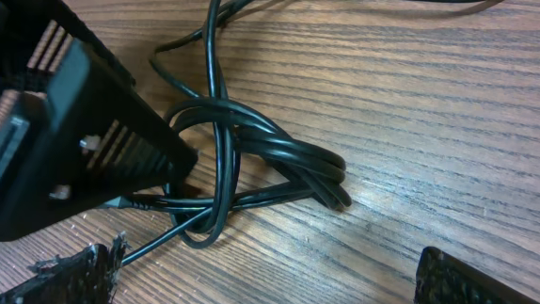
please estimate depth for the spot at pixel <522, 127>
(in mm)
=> Roughly 149 millimetres from the viewpoint.
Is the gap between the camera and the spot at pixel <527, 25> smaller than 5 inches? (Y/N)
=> N
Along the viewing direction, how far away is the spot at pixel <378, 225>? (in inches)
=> Roughly 6.1 inches from the viewpoint.
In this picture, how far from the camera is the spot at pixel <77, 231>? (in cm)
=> Around 20.4 centimetres.
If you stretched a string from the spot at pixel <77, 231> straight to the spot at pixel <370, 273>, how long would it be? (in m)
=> Roughly 0.186 metres in a straight line.
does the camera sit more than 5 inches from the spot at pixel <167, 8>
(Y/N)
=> Y
